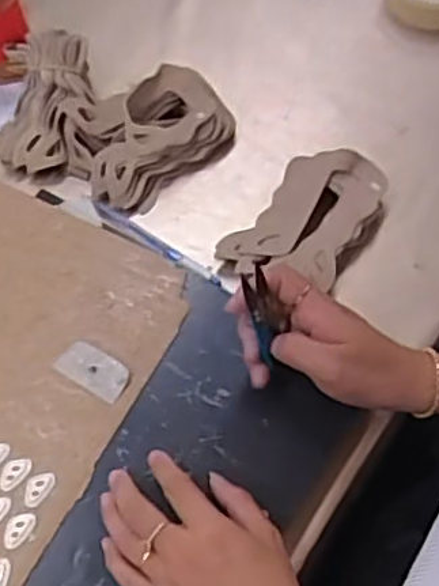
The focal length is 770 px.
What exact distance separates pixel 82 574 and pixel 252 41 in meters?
0.488

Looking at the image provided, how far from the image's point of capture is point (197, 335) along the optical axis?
0.560 metres

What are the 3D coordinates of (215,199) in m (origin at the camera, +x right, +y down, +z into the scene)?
(-0.004, -0.075, 0.642)

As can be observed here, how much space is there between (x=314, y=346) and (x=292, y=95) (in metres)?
0.297

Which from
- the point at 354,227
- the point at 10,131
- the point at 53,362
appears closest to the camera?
the point at 53,362

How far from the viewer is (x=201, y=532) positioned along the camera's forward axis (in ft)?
1.444

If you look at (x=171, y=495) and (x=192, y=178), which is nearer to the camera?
(x=171, y=495)

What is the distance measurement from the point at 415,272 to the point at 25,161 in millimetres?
328

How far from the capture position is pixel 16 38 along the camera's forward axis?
2.179ft

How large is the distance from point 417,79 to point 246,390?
0.340 metres

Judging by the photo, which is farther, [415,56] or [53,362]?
[415,56]

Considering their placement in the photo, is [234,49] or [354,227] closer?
[354,227]

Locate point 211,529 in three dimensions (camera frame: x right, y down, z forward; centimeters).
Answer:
(-0.5, 13.8, 44.0)

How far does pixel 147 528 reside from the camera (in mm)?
449

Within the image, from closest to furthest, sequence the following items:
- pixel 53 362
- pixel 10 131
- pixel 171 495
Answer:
pixel 171 495, pixel 53 362, pixel 10 131

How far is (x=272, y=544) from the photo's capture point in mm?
450

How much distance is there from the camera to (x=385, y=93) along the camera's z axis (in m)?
0.699

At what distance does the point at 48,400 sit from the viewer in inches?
21.03

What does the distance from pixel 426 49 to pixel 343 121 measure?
0.108m

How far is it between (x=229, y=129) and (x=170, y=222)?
0.305ft

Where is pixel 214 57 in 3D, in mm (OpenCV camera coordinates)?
(-5, -207, 715)

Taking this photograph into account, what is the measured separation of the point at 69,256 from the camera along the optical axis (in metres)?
0.582

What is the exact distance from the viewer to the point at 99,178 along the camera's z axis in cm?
63.7
